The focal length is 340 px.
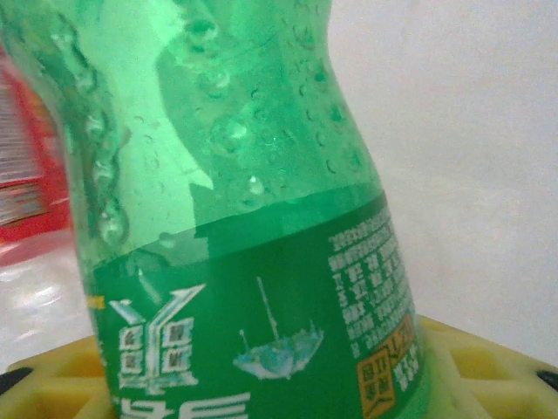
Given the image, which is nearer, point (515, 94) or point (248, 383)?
point (248, 383)

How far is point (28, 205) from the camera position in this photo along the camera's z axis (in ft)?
0.538

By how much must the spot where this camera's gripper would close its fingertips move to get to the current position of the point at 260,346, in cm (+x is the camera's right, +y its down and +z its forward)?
(-0.4, -1.6, -5.0)

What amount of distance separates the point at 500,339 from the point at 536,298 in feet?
0.080

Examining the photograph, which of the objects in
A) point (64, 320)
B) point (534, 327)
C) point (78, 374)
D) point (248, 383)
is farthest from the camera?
point (64, 320)

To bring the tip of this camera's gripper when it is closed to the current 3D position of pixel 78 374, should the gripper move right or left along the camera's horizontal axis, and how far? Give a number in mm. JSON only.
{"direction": "left", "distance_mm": 40}

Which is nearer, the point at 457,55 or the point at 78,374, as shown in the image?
the point at 78,374

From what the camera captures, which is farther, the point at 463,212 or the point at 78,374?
the point at 463,212

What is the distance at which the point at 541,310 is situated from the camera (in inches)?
6.09

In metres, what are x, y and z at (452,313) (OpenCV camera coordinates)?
(0.084, 0.050, 0.163)

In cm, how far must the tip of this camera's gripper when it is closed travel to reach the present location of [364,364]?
4.9

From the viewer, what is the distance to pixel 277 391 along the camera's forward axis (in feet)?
0.145

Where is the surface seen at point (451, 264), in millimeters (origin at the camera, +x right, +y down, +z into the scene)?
(84, 26, 164)

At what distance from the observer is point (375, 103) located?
0.173 metres

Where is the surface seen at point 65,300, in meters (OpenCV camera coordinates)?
(-0.132, 0.057, 0.212)

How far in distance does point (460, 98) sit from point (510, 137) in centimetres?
2.9

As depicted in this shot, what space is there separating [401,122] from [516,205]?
6.6 centimetres

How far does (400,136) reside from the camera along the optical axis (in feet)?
0.558

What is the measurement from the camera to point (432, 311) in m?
0.165

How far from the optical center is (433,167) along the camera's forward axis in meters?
0.166

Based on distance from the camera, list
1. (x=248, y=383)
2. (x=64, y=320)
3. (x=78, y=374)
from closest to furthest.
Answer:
(x=248, y=383) < (x=78, y=374) < (x=64, y=320)

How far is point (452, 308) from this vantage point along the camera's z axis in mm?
163

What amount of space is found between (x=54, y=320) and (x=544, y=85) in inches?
11.74

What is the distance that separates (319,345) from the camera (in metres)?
0.046

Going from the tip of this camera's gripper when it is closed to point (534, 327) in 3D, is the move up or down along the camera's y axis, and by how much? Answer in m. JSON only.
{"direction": "down", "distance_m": 0.020}
